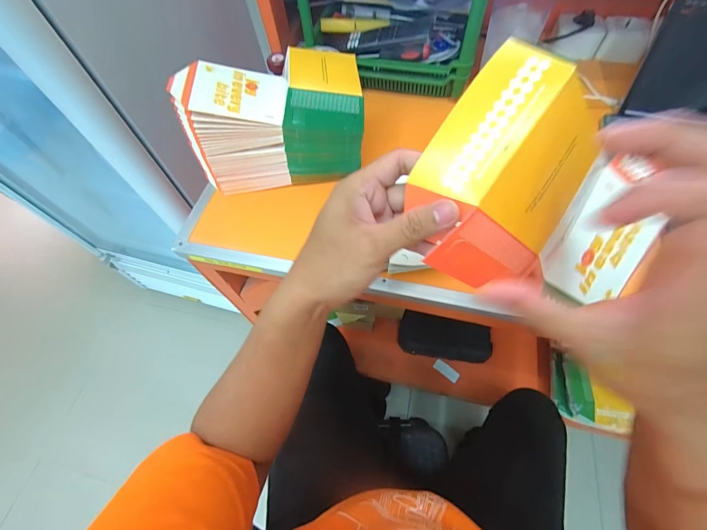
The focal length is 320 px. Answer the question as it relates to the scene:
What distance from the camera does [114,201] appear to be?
106.0 cm

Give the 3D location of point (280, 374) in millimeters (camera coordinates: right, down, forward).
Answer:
(-63, 96, 276)

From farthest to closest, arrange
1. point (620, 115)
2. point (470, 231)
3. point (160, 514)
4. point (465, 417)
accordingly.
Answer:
point (465, 417) → point (620, 115) → point (160, 514) → point (470, 231)

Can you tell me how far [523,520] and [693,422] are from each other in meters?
0.508

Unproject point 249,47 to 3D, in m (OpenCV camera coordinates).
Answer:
(-0.228, -0.479, 0.694)

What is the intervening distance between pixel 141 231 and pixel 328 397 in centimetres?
92.6

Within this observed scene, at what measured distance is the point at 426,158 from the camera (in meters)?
0.208

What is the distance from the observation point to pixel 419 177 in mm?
210

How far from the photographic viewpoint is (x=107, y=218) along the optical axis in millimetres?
1042

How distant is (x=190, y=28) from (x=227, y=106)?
0.344 meters

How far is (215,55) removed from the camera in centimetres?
64.6

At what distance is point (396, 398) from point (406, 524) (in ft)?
2.692

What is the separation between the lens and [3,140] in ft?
2.652

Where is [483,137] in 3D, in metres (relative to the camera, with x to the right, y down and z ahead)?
(0.080, -0.078, 0.193)

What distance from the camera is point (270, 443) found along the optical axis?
1.040 ft

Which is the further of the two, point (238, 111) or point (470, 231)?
point (238, 111)

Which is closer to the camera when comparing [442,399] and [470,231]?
[470,231]

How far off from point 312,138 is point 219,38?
0.423m

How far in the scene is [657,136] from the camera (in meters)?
0.138

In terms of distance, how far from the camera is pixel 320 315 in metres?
0.252

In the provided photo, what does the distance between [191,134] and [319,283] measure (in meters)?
0.344

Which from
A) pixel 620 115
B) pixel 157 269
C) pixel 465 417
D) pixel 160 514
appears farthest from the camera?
pixel 157 269

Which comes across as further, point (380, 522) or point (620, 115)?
point (620, 115)
